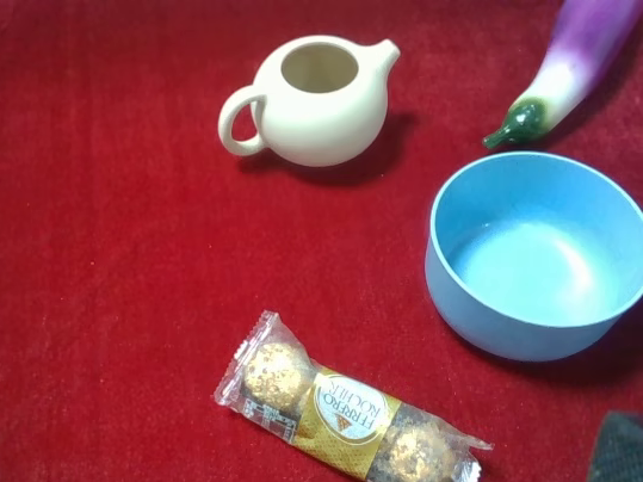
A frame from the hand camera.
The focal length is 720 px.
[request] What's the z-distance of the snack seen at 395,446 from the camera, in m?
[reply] 0.341m.
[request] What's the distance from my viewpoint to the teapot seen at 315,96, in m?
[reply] 0.437m.
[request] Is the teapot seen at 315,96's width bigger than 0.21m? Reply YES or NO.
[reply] NO.
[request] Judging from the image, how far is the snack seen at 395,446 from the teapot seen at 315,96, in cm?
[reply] 21.4cm.
